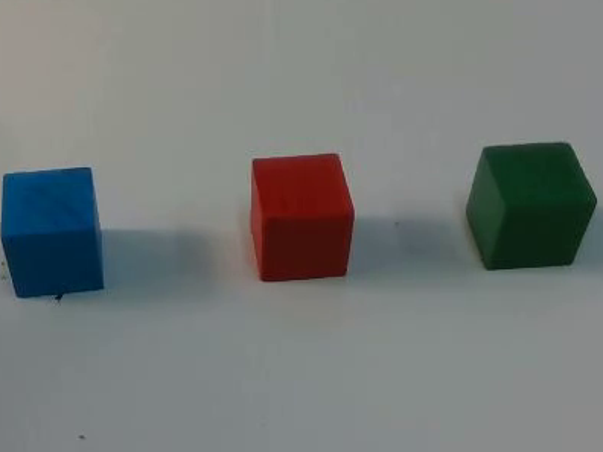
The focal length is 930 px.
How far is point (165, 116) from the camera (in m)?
0.609
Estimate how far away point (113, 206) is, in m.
0.554
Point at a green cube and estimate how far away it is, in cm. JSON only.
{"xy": [530, 201], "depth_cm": 47.2}
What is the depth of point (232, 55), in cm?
65.3
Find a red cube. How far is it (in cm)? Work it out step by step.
Pixel: (302, 215)
Edge pixels: (298, 155), (305, 278)
Size in the image = sqrt((305 - 298)^2 + (278 - 155)^2) = 123 px
Actual size ≈ 6.6 cm
Depth = focal length * actual size / size in the image = 930 * 6.6 / 123 = 49.9 cm
